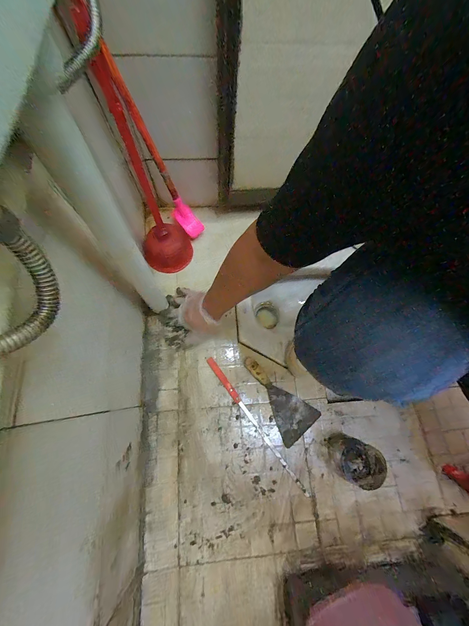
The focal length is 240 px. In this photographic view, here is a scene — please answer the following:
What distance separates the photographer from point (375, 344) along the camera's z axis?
304 millimetres

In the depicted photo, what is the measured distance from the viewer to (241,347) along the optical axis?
641mm

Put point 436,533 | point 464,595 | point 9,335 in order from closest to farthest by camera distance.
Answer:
1. point 9,335
2. point 464,595
3. point 436,533

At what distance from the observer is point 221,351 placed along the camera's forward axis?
0.635 metres

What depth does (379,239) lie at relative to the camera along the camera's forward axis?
0.298 meters

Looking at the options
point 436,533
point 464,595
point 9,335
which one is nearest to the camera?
point 9,335

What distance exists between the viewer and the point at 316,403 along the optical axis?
0.608 metres

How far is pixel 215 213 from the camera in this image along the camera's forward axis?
2.410 ft

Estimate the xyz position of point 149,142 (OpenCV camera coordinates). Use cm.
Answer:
(-19.1, -38.1, 54.6)

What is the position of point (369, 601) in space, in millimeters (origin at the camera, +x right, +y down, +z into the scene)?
(254, 542, 458)

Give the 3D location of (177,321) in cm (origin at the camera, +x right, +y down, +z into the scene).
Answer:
(-14.1, 2.1, 60.6)

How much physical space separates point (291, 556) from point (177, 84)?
3.183 feet

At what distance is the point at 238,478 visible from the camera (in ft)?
1.786

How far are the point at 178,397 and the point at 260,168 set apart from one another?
1.923 ft

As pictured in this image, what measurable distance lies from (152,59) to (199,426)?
708mm

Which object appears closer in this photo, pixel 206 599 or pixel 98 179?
pixel 206 599

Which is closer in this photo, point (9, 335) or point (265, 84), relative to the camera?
point (9, 335)

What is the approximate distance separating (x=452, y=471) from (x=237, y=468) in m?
0.487

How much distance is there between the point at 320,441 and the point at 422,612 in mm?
295

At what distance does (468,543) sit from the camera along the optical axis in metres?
0.475

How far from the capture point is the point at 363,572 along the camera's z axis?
1.627 feet

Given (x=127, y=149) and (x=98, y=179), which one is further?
(x=98, y=179)

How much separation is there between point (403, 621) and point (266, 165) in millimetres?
927
